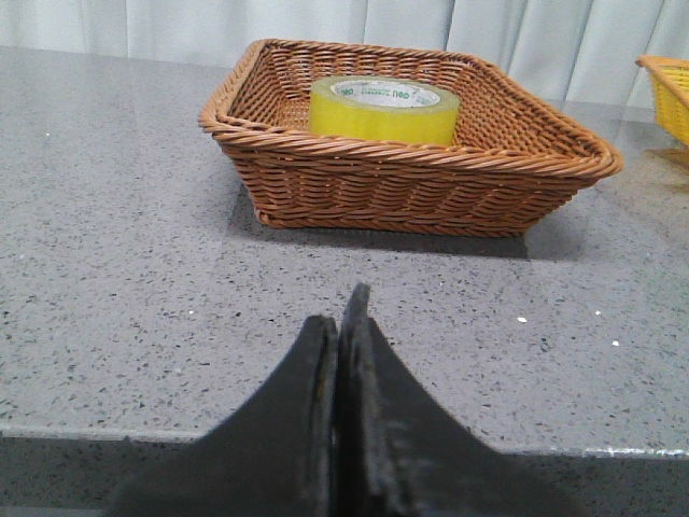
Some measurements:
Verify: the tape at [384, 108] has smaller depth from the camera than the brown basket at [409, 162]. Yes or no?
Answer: No
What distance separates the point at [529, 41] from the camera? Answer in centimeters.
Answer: 73.6 cm
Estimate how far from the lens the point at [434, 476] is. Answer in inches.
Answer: 2.4 in
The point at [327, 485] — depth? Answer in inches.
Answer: 2.8 in
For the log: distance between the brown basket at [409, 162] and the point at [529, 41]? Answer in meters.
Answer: 0.564 m
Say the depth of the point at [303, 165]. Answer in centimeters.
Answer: 27.7 cm
